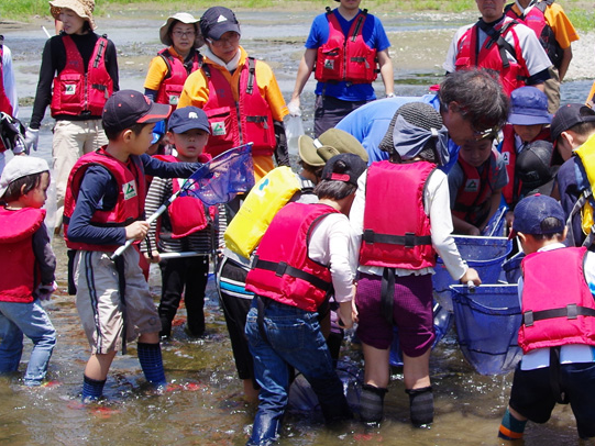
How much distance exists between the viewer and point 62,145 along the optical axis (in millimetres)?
7895

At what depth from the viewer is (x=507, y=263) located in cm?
463

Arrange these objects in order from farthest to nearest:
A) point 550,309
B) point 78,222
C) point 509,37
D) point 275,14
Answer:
1. point 275,14
2. point 509,37
3. point 78,222
4. point 550,309

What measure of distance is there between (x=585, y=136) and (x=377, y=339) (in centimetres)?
147

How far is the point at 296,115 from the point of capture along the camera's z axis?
24.2 ft

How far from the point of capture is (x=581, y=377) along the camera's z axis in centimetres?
415

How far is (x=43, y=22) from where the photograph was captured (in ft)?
122

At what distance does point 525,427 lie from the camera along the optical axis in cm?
459

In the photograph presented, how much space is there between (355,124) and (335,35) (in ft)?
5.60

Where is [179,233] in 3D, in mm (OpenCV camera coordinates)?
(-677, 56, 5579)

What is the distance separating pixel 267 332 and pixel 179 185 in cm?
141

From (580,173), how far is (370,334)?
4.30 feet

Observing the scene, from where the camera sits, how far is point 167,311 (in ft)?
19.9

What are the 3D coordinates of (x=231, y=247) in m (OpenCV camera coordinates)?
(-0.32, 0.12, 4.74)

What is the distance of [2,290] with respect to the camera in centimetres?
519

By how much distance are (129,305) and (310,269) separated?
1.13 meters

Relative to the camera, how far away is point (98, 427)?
16.1 ft

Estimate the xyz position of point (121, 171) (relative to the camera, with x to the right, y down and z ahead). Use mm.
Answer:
(-921, -273, 5069)

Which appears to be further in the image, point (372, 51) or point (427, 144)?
point (372, 51)

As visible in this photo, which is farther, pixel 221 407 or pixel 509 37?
pixel 509 37

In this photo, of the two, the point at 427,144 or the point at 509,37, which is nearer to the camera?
the point at 427,144

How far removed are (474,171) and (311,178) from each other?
900mm

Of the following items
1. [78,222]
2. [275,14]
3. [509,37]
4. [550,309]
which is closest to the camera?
[550,309]
